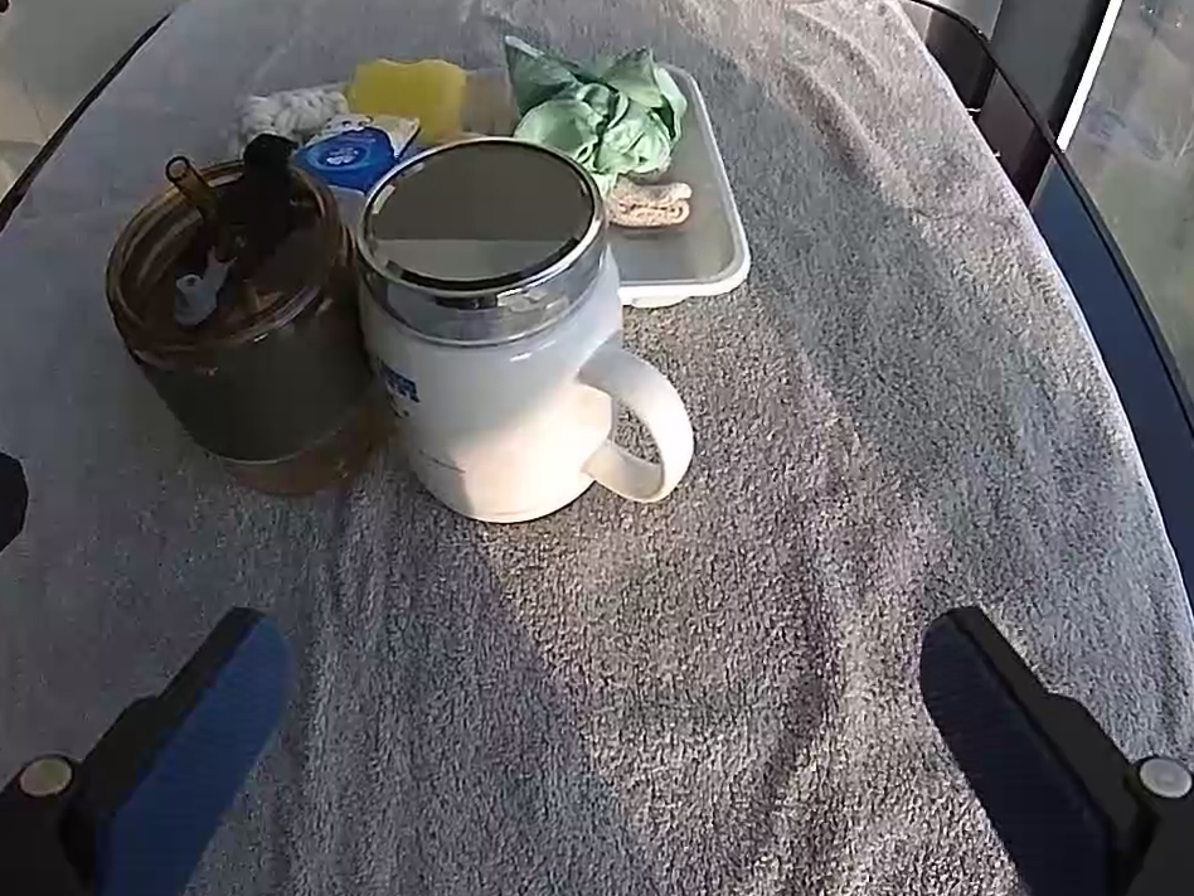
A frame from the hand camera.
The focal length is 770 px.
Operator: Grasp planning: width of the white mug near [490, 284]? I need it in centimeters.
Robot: Approx. 7.8 cm
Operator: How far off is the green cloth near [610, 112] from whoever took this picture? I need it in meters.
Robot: Approx. 0.338 m
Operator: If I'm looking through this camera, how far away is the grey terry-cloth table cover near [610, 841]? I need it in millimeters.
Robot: Approx. 220 mm
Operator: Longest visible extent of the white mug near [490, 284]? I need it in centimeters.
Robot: Approx. 13.3 cm
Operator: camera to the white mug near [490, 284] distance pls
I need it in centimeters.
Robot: Approx. 20.4 cm
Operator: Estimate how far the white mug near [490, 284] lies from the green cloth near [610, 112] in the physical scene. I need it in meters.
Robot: Approx. 0.171 m
